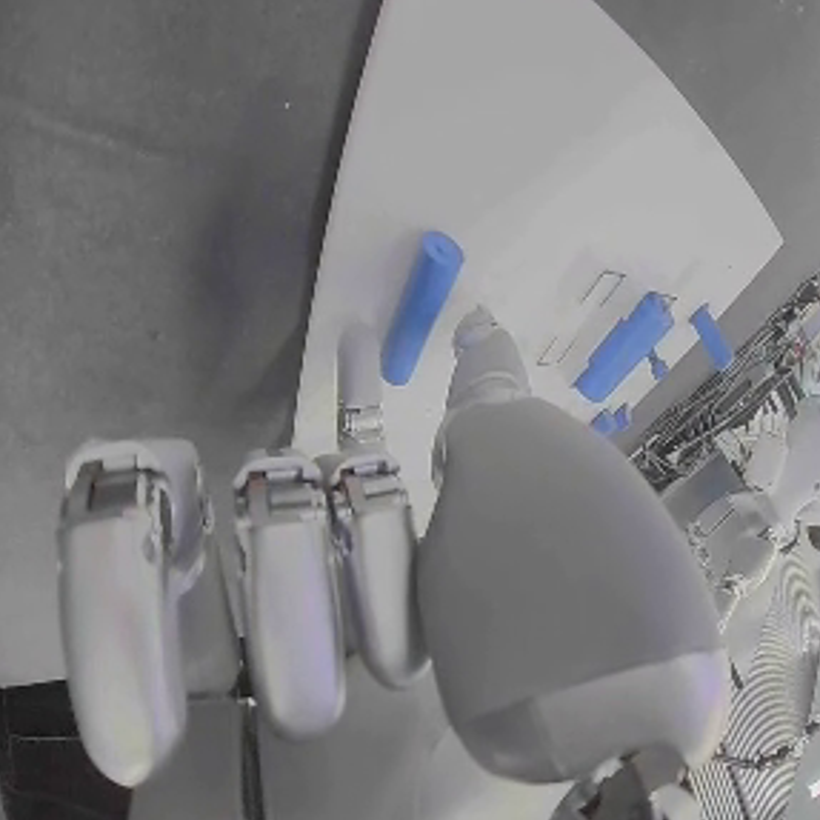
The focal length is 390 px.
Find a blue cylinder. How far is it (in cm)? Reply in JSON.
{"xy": [438, 264], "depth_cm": 11.4}
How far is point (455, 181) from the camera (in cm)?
11.1
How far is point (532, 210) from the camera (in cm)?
13.2
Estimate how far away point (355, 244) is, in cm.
11.2
